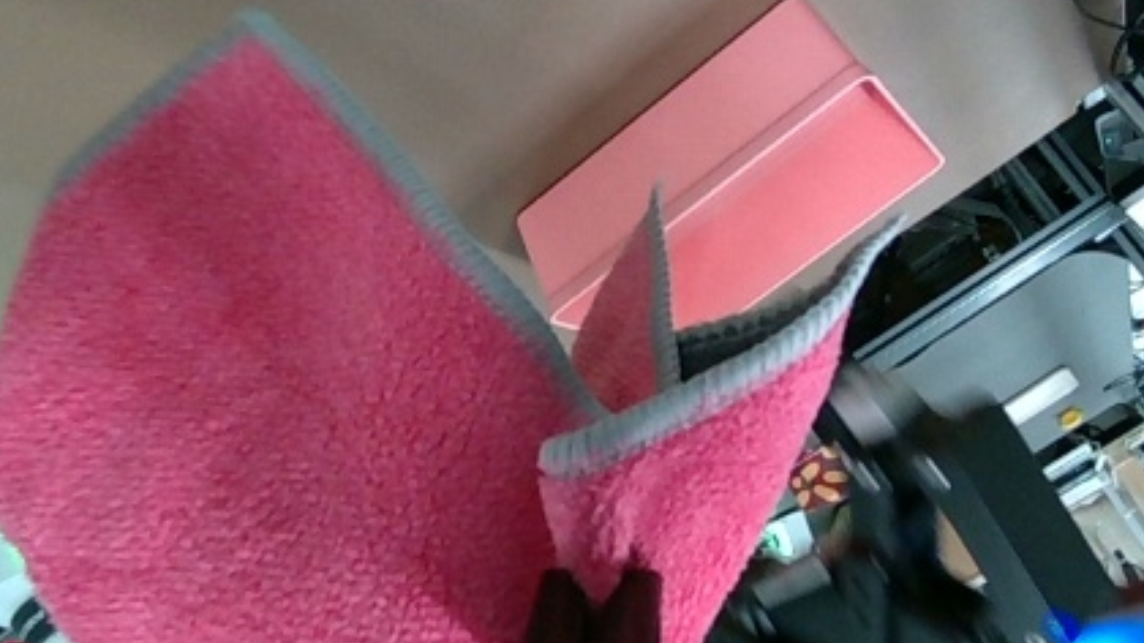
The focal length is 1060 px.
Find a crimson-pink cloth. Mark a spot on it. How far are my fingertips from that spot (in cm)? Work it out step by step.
Where the fingertips would meet: at (598, 631), depth ≈ 16.4 cm
Crimson-pink cloth: at (295, 450), depth ≈ 17.2 cm
Forward = object depth − fingertip depth = 17.2 − 16.4 = 0.8 cm
Right of the fingertips ≈ -5.0 cm
Down from the fingertips ≈ -2.7 cm
Total distance = √(forward² + right² + down²) = √(0.8² + (-5.0)² + (-2.7)²) = 5.7 cm
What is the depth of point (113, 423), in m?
0.17
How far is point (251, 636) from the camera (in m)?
0.17
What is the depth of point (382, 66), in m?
0.63
